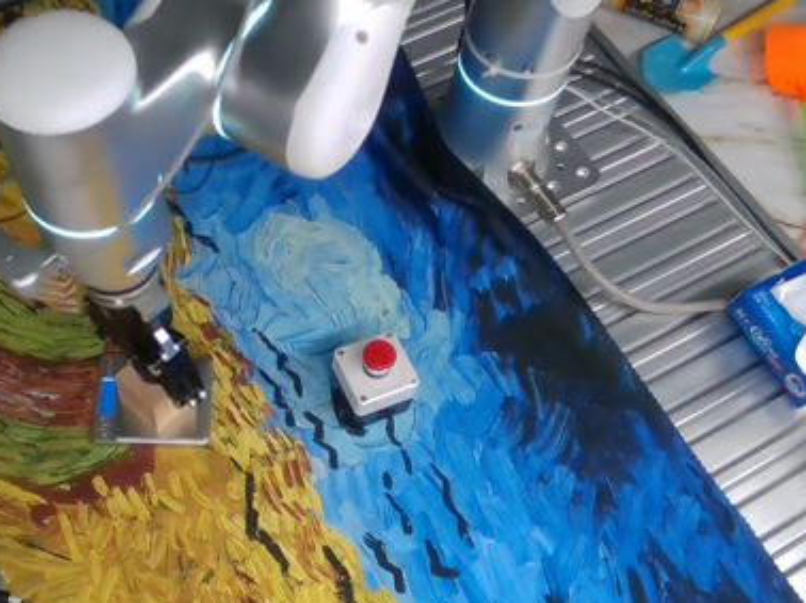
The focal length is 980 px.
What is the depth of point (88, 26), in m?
0.566
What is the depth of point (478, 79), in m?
1.076
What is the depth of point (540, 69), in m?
1.030
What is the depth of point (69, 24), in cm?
56.6
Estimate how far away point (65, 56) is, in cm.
55.8
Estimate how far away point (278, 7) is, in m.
0.622
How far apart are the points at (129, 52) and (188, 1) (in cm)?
7.6
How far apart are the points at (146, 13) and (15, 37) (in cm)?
9.7
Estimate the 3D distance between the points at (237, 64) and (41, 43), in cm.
13.2
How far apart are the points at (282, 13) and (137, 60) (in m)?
0.098
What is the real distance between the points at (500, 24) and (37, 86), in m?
0.605
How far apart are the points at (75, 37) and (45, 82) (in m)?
0.032
